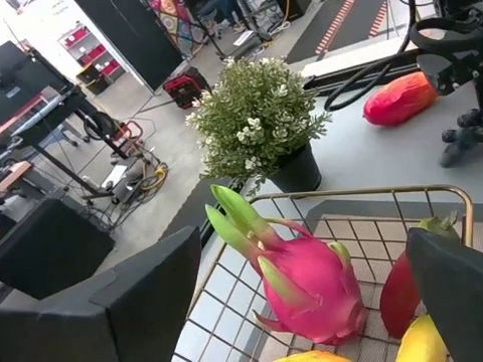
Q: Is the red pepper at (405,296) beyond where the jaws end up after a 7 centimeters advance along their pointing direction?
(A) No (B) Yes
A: B
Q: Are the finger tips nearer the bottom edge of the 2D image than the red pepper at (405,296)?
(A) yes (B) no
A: B
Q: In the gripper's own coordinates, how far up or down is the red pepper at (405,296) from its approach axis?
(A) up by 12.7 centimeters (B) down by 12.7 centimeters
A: B
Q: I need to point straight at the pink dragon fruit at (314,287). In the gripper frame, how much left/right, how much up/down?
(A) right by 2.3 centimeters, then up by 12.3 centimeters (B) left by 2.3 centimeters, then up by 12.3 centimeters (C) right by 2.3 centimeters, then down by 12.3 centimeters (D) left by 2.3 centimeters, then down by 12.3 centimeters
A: C
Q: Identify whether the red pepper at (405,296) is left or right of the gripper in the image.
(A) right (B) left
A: A
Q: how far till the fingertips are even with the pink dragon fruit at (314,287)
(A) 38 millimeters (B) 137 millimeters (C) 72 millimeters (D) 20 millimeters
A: B
